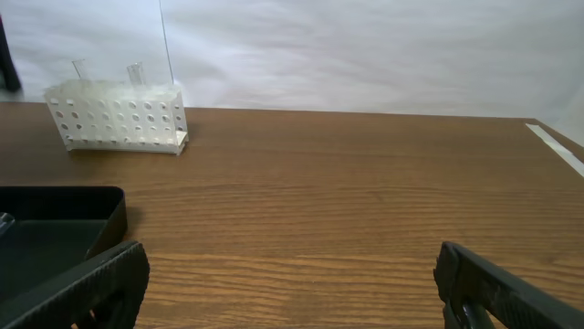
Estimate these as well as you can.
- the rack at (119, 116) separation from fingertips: 0.426 m
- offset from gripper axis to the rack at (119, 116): left 0.253 m / down 0.065 m
